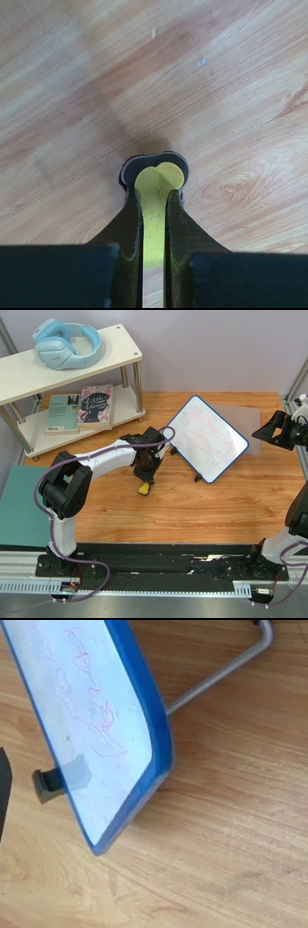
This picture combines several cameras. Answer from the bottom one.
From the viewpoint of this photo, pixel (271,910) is 343 mm away.
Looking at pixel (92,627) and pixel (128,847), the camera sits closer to pixel (92,627).
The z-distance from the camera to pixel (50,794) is 396 mm.
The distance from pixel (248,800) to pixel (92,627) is 164 mm.
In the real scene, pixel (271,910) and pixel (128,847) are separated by 96 mm, point to point.
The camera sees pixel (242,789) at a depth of 345 mm.
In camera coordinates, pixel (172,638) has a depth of 363 mm.
